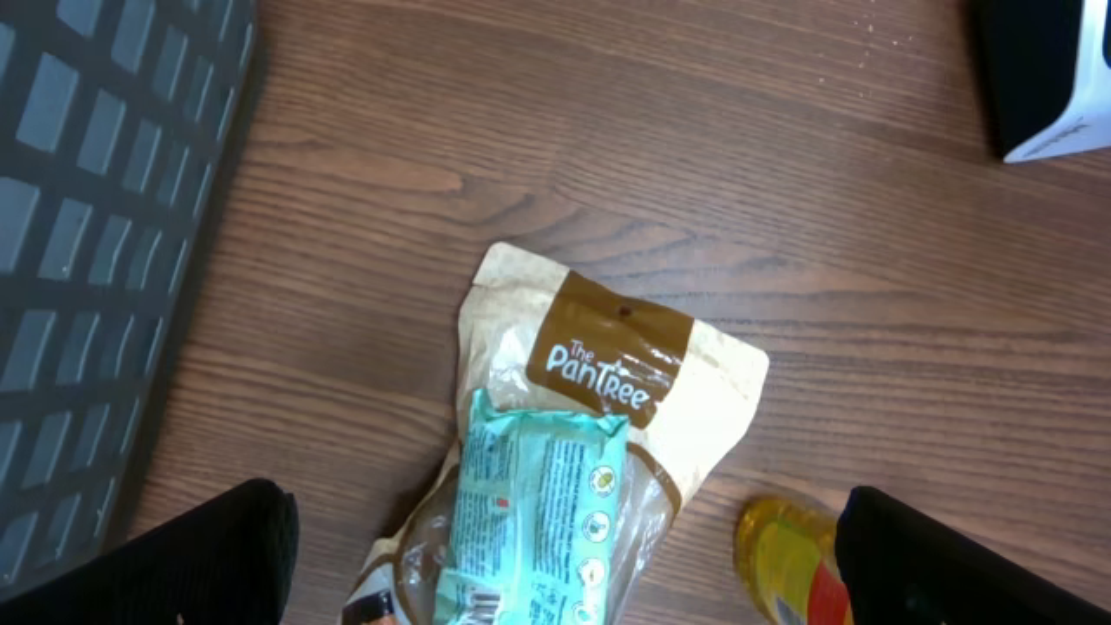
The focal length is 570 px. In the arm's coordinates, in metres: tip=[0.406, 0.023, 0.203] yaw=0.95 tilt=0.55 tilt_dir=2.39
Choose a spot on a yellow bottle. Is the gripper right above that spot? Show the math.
Yellow bottle: at (785, 556)
Going straight down, the gripper lands at: (528, 421)
Error right in the picture ≈ 0.117 m
Error up in the picture ≈ -0.061 m
Picture right, in the arm's axes = (cos(yaw), sin(yaw)) = (cos(0.95), sin(0.95)) = (0.582, 0.813)
Picture up, in the arm's axes = (-sin(yaw), cos(yaw)) = (-0.813, 0.582)
Move = error right × picture right + error up × picture up = 0.117 × (0.582, 0.813) + (-0.061) × (-0.813, 0.582) = (0.118, 0.060) m
New position = tip + move = (0.406, 0.023) + (0.118, 0.060) = (0.524, 0.083) m
Length of the move = √(0.118² + 0.060²) = 0.132 m
Lined up (within 0.02 m)? 0.132 ≥ 0.02, so no
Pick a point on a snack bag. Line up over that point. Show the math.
Snack bag: at (573, 348)
Going straight down, the gripper lands at: (528, 421)
Error right in the picture ≈ 0.022 m
Error up in the picture ≈ 0.033 m
Picture right, in the arm's axes = (cos(yaw), sin(yaw)) = (cos(0.95), sin(0.95)) = (0.582, 0.813)
Picture up, in the arm's axes = (-sin(yaw), cos(yaw)) = (-0.813, 0.582)
Move = error right × picture right + error up × picture up = 0.022 × (0.582, 0.813) + 0.033 × (-0.813, 0.582) = (-0.014, 0.037) m
New position = tip + move = (0.406, 0.023) + (-0.014, 0.037) = (0.392, 0.060) m
Length of the move = √((-0.014)² + 0.037²) = 0.040 m
Lined up before the move (within 0.02 m)? 0.040 ≥ 0.02, so no
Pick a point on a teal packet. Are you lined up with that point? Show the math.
Teal packet: at (533, 526)
Going straight down, the gripper lands at: (528, 421)
Error right in the picture ≈ 0.003 m
Error up in the picture ≈ -0.045 m
Picture right, in the arm's axes = (cos(yaw), sin(yaw)) = (cos(0.95), sin(0.95)) = (0.582, 0.813)
Picture up, in the arm's axes = (-sin(yaw), cos(yaw)) = (-0.813, 0.582)
Move = error right × picture right + error up × picture up = 0.003 × (0.582, 0.813) + (-0.045) × (-0.813, 0.582) = (0.038, -0.024) m
New position = tip + move = (0.406, 0.023) + (0.038, -0.024) = (0.444, -0.001) m
Length of the move = √(0.038² + (-0.024)²) = 0.045 m
Lined up (within 0.02 m)? 0.045 ≥ 0.02, so no
